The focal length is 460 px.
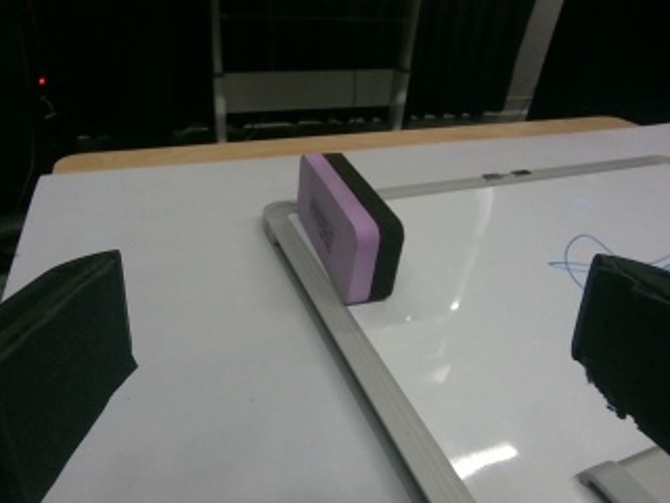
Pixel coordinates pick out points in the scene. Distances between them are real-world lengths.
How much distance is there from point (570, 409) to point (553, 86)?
145.6cm

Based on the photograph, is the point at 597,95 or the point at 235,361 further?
the point at 597,95

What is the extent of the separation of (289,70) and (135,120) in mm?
651

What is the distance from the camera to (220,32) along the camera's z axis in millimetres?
1572

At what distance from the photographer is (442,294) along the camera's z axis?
0.279 meters

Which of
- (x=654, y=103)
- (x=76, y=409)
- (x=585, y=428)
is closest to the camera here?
(x=76, y=409)

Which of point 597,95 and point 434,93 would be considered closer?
point 597,95

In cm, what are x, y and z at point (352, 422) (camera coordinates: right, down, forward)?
(0.8, 7.8, 20.9)

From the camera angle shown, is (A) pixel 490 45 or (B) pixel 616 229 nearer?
(B) pixel 616 229

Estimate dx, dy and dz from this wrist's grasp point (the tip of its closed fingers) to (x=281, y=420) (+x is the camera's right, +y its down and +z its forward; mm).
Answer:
(-27, 69, 92)

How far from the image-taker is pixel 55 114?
159.3 cm

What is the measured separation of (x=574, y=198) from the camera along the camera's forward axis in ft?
1.335

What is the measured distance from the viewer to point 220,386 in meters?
0.217

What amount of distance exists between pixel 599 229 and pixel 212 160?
0.367 metres

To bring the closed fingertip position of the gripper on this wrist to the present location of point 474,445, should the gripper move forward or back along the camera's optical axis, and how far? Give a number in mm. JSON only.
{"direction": "forward", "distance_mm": 83}

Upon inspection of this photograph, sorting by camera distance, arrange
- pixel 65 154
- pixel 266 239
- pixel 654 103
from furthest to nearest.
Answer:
pixel 65 154, pixel 654 103, pixel 266 239

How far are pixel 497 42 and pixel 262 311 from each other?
2662 millimetres

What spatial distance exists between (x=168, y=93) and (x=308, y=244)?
1.626 m

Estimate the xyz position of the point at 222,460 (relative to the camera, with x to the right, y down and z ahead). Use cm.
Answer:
(-4.7, 8.7, 18.7)

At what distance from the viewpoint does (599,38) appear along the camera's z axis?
4.093ft

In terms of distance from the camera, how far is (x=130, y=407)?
0.202m

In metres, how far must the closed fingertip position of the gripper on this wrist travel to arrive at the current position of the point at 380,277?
0.139

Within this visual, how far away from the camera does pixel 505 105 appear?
2.775m

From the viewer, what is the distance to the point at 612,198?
41.4 centimetres

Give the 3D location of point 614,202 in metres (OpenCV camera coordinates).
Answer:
(0.241, -0.043, 0.406)

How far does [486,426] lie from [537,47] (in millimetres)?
2936

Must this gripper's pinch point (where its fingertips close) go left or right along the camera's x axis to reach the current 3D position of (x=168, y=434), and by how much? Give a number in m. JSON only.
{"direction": "left", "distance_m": 0.075}
